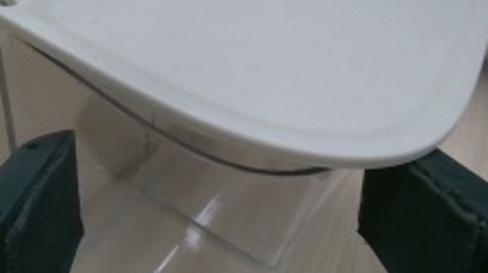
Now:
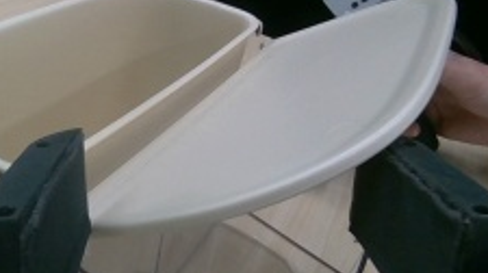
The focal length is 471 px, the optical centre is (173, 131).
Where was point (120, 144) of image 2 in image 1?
out of view
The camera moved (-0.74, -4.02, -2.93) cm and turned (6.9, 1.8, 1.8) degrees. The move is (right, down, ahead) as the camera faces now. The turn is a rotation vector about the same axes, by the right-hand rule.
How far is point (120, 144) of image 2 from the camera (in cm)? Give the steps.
In image 1: out of view, so can't triangulate
Depth by eye ≈ 14.2 cm
